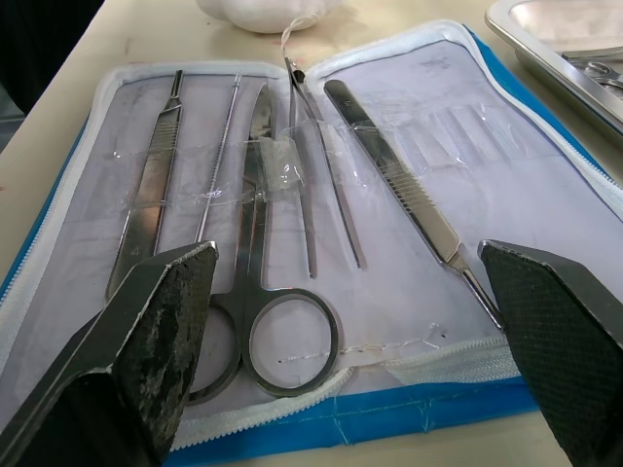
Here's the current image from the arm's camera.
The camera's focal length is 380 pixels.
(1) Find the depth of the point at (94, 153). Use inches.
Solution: 5.2in
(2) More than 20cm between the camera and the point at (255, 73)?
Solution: no
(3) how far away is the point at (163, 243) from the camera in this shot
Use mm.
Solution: 107mm
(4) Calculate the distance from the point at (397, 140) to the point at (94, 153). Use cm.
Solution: 10.5cm
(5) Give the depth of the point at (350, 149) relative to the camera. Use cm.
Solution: 12.8cm
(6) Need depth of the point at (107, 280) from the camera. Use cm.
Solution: 9.7cm
